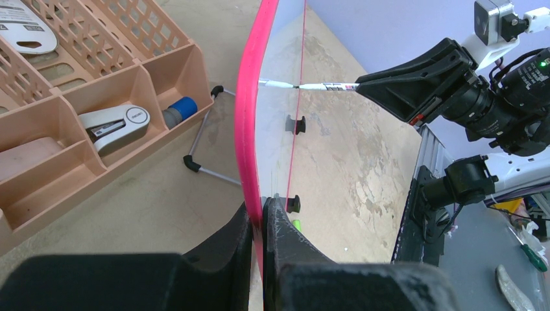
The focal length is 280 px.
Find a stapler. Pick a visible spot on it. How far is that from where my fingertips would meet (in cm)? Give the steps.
Where the fingertips would meet: pixel (264, 205), depth ≈ 14.8 cm
Stapler: pixel (115, 126), depth ≈ 27.5 cm
Forward = object depth - fingertip depth = 27.5 - 14.8 = 12.7 cm
Right of the fingertips ≈ -15.5 cm
Down from the fingertips ≈ -5.7 cm
Distance = √(forward² + right² + down²) = √(12.7² + (-15.5)² + (-5.7)²) = 20.8 cm
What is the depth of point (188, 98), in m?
0.367
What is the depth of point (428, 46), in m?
0.739
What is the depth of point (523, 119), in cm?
36.1
